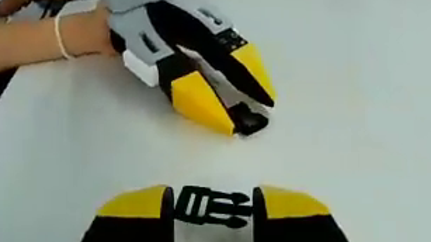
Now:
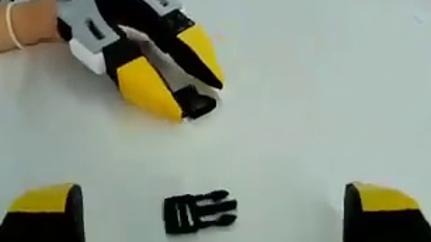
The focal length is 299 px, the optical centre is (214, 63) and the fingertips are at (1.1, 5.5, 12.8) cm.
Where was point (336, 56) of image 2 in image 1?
[378, 80]
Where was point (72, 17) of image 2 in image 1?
[126, 30]
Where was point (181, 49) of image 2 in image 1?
[234, 67]
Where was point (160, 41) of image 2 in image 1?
[212, 58]
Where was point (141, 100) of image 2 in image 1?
[194, 114]
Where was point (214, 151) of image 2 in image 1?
[265, 166]
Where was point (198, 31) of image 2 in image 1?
[251, 50]
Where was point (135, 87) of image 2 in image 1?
[189, 102]
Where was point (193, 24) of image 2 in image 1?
[245, 43]
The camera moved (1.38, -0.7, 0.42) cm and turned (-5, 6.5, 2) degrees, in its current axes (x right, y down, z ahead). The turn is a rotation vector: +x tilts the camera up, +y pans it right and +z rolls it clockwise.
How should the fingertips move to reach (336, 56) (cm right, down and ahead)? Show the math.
Same point in image 1: (378, 80)
Lens distortion: too large to triangulate
Depth by eye: about 27.5 cm
Right of the camera: about 11.9 cm
Down from the camera: about -0.6 cm
Offset = (right, down, depth) - fingertips = (11.9, -0.6, 27.5) - (1.1, 5.5, 12.8) = (10.8, -6.1, 14.7) cm
Between the fingers? no
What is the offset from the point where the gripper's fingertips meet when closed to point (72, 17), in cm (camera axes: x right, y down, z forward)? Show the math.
Same point in image 1: (126, 30)
Lens distortion: too large to triangulate
Depth by eye: about 21.0 cm
Right of the camera: about -11.0 cm
Down from the camera: about -3.5 cm
Offset = (right, down, depth) - fingertips = (-11.0, -3.5, 21.0) - (1.1, 5.5, 12.8) = (-12.1, -9.0, 8.2) cm
Between the fingers? no
